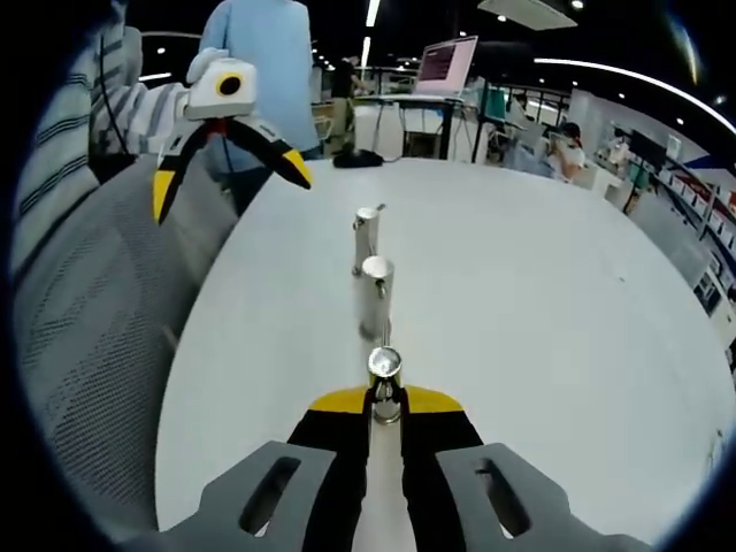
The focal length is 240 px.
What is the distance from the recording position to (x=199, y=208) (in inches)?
9.82

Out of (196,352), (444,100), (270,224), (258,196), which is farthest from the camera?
(444,100)

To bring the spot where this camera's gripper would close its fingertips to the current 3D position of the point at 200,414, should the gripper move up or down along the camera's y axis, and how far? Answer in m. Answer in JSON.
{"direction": "down", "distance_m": 0.035}

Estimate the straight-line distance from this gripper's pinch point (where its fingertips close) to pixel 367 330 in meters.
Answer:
0.061

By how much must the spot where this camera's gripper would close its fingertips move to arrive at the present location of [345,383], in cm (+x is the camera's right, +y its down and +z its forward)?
(-2.8, 0.8, 2.8)

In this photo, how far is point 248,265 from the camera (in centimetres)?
24.0

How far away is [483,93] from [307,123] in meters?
1.484

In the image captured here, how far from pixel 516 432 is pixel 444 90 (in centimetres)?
84.9

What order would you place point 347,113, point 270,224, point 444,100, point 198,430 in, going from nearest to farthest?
point 198,430 < point 270,224 < point 444,100 < point 347,113

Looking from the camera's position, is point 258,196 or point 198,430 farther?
point 258,196

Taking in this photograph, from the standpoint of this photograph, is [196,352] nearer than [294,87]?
Yes

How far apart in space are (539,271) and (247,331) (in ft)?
1.043

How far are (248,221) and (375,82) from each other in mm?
5367

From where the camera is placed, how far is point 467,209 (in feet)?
1.169

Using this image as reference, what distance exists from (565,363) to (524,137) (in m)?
2.770

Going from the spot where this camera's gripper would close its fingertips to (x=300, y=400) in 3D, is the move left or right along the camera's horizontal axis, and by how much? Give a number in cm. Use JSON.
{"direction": "left", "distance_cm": 5.7}

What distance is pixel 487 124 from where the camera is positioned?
5.432ft

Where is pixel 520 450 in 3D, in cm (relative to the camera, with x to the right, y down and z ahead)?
(9.4, 11.4, 11.3)

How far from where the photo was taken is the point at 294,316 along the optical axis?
0.194m

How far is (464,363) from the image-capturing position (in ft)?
0.548

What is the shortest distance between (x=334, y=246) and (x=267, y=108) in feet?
1.926

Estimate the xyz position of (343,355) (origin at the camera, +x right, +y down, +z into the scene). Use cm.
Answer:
(-2.7, 5.5, 17.0)

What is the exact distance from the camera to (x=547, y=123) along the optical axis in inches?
140.77

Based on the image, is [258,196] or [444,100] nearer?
[258,196]

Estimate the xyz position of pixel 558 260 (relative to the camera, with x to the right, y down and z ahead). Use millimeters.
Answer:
(247, -28, 273)

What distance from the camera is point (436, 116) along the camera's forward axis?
1.658 metres

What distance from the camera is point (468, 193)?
16.06 inches
